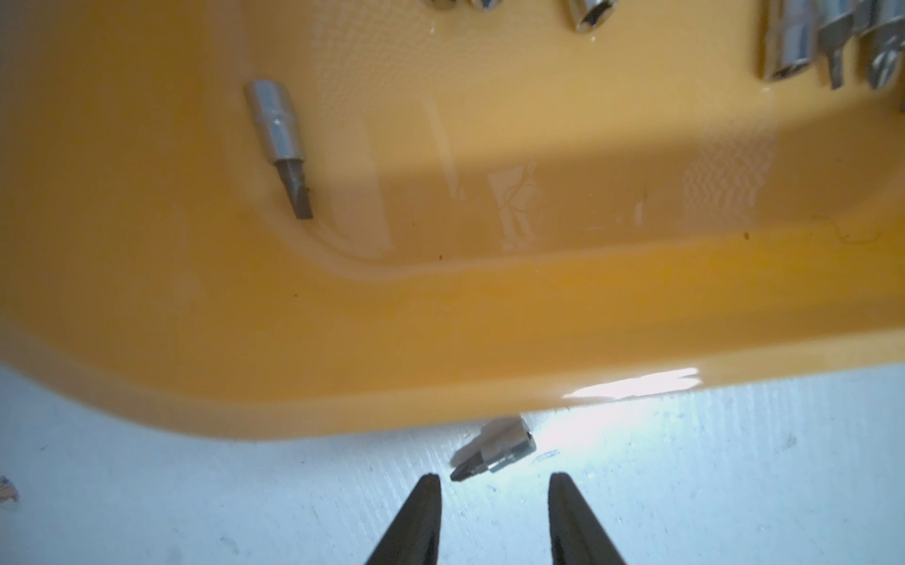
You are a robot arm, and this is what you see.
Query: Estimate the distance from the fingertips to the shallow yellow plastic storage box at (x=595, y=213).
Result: 87 mm.
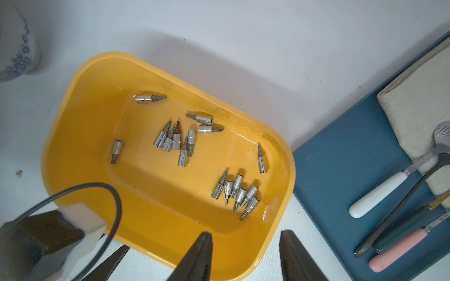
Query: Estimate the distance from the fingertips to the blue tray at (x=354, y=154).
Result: 213 mm.
